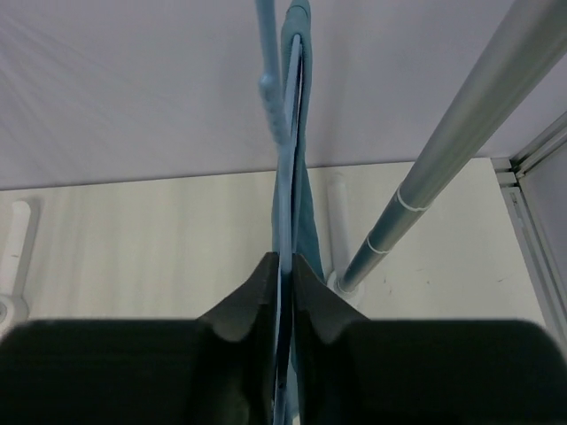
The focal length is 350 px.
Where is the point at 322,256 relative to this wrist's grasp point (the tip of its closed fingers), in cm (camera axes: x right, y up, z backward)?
(5.8, -4.3, -39.6)

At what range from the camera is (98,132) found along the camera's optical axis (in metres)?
0.47

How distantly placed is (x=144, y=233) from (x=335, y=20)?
421mm

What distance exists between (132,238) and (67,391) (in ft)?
1.90

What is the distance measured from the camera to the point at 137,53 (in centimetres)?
35.7

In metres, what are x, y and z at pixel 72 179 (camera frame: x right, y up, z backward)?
(-0.363, 0.063, -0.581)

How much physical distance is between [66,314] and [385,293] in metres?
0.48

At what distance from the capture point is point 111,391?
3.0cm

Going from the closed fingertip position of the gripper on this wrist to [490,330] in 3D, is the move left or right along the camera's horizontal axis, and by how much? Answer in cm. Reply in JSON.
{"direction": "right", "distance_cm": 2.2}

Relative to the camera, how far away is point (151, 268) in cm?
54.2

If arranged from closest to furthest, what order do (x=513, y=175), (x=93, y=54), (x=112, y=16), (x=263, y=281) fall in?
(x=263, y=281), (x=112, y=16), (x=93, y=54), (x=513, y=175)

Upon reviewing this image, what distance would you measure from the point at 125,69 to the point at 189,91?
0.236 feet

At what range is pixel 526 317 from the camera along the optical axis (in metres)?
0.51

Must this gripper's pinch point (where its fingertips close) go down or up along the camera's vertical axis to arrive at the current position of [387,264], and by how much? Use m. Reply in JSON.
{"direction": "down", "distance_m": 0.055}

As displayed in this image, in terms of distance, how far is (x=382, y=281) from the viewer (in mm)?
531

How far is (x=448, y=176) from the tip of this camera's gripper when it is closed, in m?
0.09

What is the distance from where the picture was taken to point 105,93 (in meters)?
0.41

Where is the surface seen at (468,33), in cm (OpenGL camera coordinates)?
(19.3, 19.5, -36.5)

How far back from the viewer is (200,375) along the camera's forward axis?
42 mm

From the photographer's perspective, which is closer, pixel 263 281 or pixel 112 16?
pixel 263 281

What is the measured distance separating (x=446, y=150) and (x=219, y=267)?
0.44m

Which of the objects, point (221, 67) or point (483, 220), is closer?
point (221, 67)

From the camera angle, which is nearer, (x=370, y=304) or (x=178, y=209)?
(x=370, y=304)

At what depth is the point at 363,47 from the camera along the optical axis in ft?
1.22

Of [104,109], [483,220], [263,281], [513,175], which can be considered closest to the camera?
[263,281]

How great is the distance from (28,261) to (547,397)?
0.68 m

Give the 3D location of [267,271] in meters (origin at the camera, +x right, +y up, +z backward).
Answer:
(-0.007, -0.019, -0.120)
